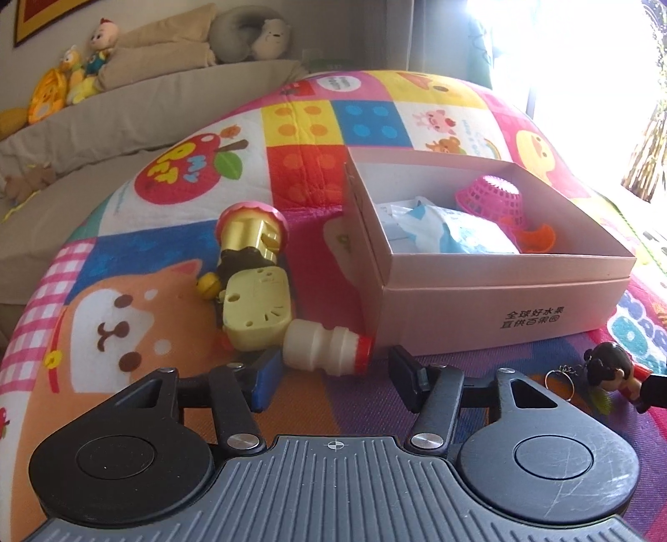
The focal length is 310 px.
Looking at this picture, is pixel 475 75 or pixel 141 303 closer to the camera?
pixel 141 303

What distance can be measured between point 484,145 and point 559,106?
7.838ft

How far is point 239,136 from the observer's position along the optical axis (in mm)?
347

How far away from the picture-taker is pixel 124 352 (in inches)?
6.42

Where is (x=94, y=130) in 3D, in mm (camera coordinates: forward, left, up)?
(819, 901, 545)

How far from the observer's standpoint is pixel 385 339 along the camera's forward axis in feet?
0.532

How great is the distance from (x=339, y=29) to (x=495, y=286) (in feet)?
4.292

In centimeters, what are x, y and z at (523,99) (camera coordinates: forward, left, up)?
(208.9, -170.6, 158.3)

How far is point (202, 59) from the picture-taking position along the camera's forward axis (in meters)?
0.834

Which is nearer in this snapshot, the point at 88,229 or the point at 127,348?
the point at 127,348

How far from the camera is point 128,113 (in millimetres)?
831

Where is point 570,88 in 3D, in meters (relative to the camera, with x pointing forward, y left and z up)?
(1.562, -1.840, 1.461)

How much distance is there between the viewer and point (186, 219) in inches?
11.53

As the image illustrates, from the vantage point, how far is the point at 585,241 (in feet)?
0.647

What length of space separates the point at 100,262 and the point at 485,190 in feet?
1.218

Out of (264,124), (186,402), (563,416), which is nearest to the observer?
(563,416)

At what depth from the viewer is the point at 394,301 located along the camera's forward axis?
0.147 metres

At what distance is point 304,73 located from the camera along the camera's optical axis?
2.888 ft

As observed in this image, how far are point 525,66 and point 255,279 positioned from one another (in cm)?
307.7

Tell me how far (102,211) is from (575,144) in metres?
2.749

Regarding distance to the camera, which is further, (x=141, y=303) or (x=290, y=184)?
(x=290, y=184)

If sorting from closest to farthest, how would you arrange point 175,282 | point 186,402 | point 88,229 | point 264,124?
point 186,402 → point 175,282 → point 88,229 → point 264,124

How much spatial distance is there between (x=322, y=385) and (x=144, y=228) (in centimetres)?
25.0
